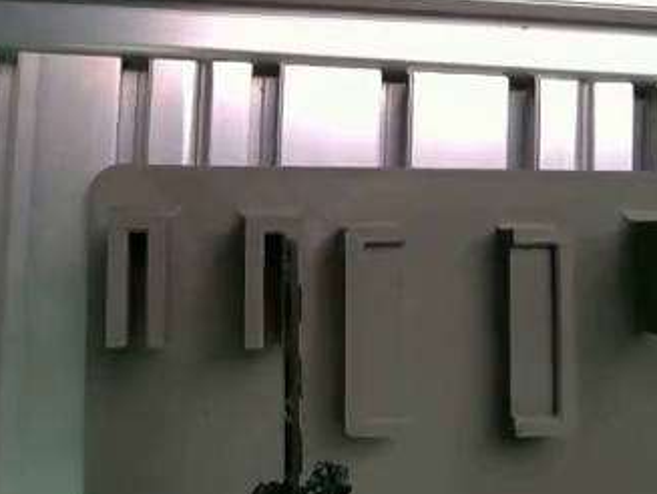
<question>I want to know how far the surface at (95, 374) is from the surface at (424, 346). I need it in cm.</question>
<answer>Roughly 9.6 cm</answer>
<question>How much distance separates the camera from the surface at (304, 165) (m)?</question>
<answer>Roughly 0.238 m</answer>
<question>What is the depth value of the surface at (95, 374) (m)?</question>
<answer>Roughly 0.228 m</answer>
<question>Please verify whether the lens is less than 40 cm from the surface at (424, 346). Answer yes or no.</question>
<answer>Yes</answer>
